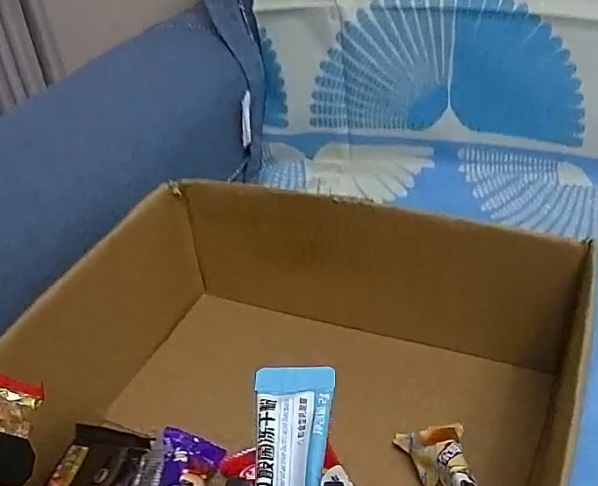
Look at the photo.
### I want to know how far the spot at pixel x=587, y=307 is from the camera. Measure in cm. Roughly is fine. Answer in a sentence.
The spot at pixel x=587, y=307 lies at roughly 29 centimeters from the camera.

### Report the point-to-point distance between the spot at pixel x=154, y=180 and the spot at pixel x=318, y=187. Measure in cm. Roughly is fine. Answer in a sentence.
Going straight from the spot at pixel x=154, y=180 to the spot at pixel x=318, y=187 covers 20 centimeters.

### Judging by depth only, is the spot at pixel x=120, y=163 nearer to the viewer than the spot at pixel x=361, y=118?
yes

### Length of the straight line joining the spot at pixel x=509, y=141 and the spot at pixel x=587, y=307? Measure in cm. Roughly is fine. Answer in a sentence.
The estimated distance from the spot at pixel x=587, y=307 to the spot at pixel x=509, y=141 is 36 centimeters.

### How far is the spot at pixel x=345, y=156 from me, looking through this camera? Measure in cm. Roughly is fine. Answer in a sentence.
The distance between the lens and the spot at pixel x=345, y=156 is 68 centimeters.

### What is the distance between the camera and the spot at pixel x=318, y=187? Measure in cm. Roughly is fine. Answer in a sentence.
The spot at pixel x=318, y=187 has a depth from the camera of 66 centimeters.

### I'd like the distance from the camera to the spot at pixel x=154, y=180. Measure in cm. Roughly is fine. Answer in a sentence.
Judging by eye, the spot at pixel x=154, y=180 is 52 centimeters from the camera.

